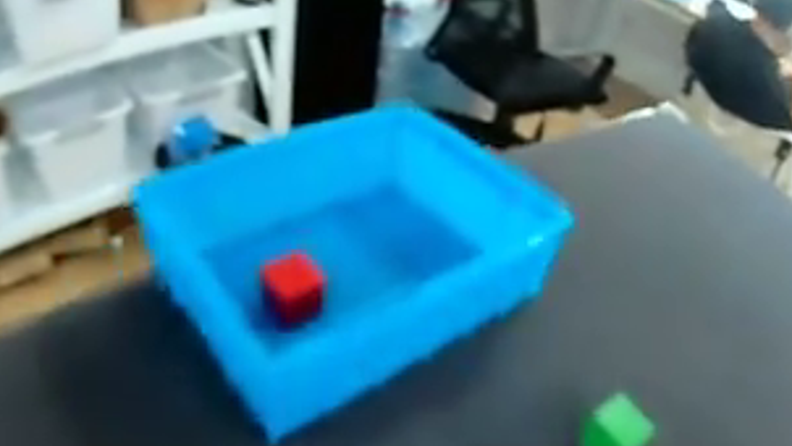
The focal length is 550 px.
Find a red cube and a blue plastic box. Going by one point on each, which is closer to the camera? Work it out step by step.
Red cube: at (295, 284), depth ~ 32.4 cm
Blue plastic box: at (428, 237), depth ~ 41.3 cm
Comparison: 32.4 < 41.3
Answer: red cube
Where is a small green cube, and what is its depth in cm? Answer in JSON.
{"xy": [614, 434], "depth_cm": 27.2}
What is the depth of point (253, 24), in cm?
127.7
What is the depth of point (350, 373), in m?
0.28
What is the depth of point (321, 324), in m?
0.34
